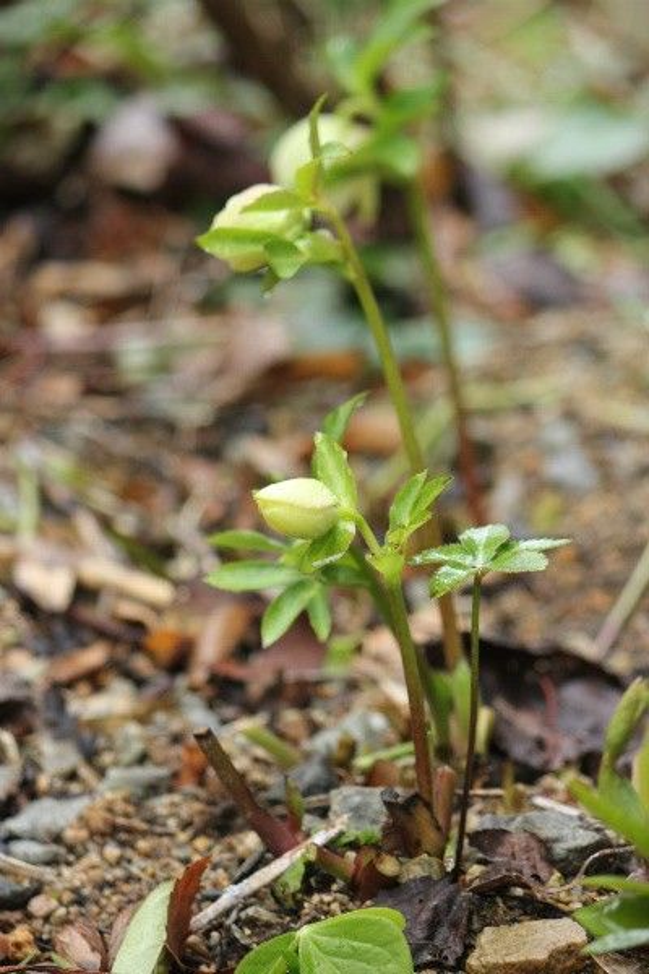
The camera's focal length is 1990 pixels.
Measure the green stem seen at <399, 409> for me, longest side. Use cm. Return JSON. -> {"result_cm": 15.7}
How wide does the hand have to open to take the green stem seen at <399, 409>, in cm? Return JSON. -> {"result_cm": 0.4}
How far does the green leaf cluster seen at <300, 557> extend at its longest, in cm? Return JSON. -> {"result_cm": 8.3}
